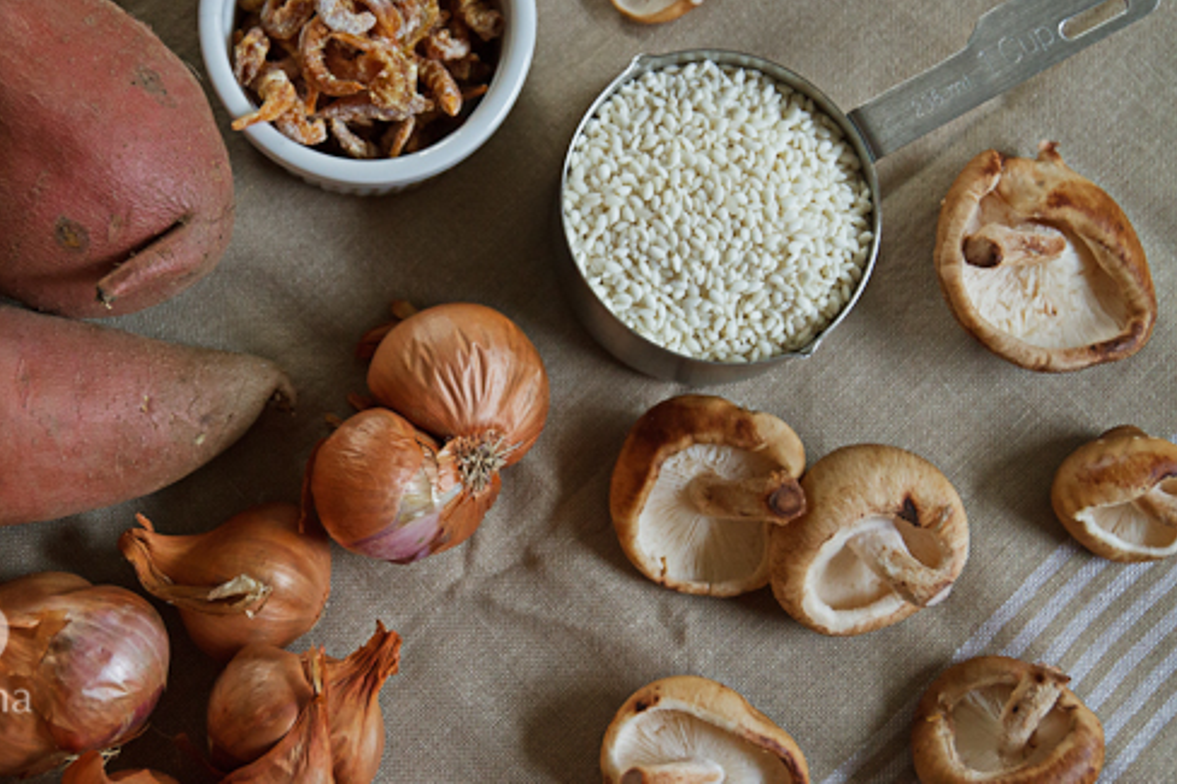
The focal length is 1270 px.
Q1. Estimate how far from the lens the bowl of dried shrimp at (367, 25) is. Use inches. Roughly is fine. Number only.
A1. 12

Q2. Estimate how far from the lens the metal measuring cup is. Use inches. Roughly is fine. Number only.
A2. 13

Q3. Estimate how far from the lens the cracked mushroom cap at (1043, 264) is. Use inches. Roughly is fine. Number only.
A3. 14

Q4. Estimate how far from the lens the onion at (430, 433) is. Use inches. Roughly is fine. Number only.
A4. 13

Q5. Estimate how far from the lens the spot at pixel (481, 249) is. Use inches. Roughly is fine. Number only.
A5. 14

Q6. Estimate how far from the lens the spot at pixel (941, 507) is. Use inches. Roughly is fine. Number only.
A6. 13

